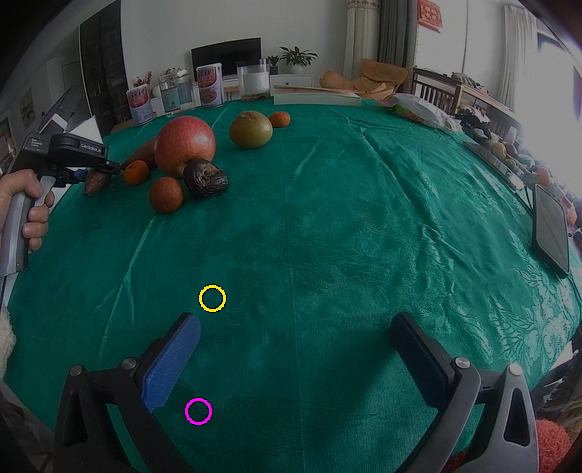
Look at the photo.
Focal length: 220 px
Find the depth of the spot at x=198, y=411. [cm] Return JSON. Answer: {"value_cm": 8.0}
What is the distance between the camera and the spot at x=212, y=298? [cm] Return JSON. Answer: {"value_cm": 12.3}
